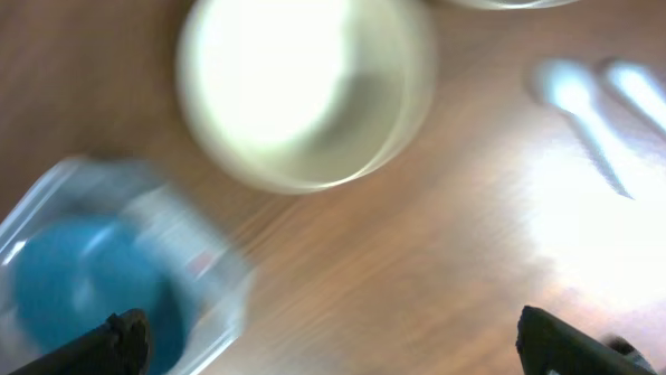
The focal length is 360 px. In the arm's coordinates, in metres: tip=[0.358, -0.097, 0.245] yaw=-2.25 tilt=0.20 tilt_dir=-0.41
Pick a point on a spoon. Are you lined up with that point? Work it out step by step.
Spoon: at (565, 85)
Going straight down, the gripper lands at: (340, 168)
Error right in the picture ~ 0.195 m
Error up in the picture ~ 0.077 m
Picture right, in the arm's axes = (cos(yaw), sin(yaw)) = (cos(-2.25), sin(-2.25)) = (-0.628, -0.778)
Picture up, in the arm's axes = (-sin(yaw), cos(yaw)) = (0.778, -0.628)
Move = error right * picture right + error up * picture up = 0.195 * (-0.628, -0.778) + 0.077 * (0.778, -0.628) = (-0.063, -0.200) m
New position = tip + move = (0.358, -0.097) + (-0.063, -0.200) = (0.295, -0.297) m
Length of the move = sqrt((-0.063)**2 + (-0.200)**2) = 0.210 m
Lined up (within 0.02 m)? 0.210 >= 0.02, so no
